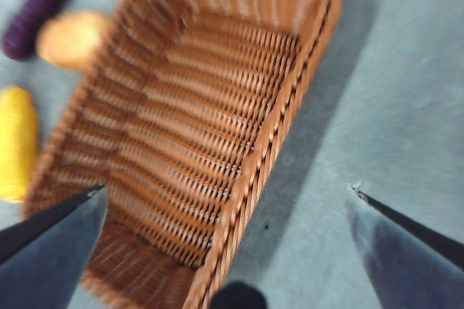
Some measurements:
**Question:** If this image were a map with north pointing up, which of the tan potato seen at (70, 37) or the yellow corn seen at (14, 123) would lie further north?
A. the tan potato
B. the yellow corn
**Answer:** A

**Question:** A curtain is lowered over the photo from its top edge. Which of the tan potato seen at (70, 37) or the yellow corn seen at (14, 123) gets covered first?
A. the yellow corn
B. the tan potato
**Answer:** B

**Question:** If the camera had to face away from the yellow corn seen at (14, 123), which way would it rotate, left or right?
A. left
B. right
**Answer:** B

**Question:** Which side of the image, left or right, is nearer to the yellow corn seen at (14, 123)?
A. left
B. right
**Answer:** A

